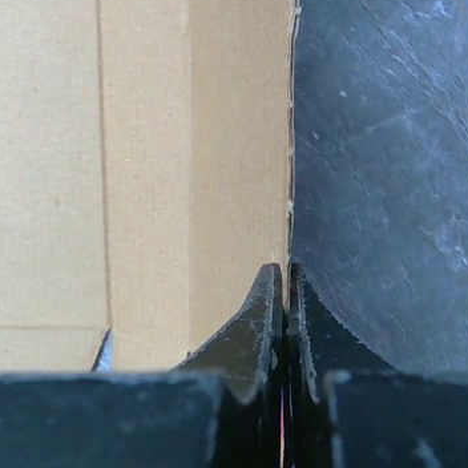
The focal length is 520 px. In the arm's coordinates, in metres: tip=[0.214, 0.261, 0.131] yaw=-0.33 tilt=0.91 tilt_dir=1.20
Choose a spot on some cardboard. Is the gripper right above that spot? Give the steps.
Cardboard: pixel (92, 157)
Going straight down, the gripper lands at: (274, 256)
Offset right in the image ≈ -0.085 m
Offset up in the image ≈ 0.049 m
Image right, in the arm's axes = (cos(yaw), sin(yaw)) = (cos(-0.33), sin(-0.33)) = (0.946, -0.324)
Image up, in the arm's axes = (-sin(yaw), cos(yaw)) = (0.324, 0.946)
Move = offset right × image right + offset up × image up = -0.085 × (0.946, -0.324) + 0.049 × (0.324, 0.946) = (-0.065, 0.074) m
New position = tip + move = (0.214, 0.261) + (-0.065, 0.074) = (0.149, 0.335) m
Distance to move = √((-0.065)² + 0.074²) = 0.098 m
Lined up (within 0.02 m)? 0.098 ≥ 0.02, so no
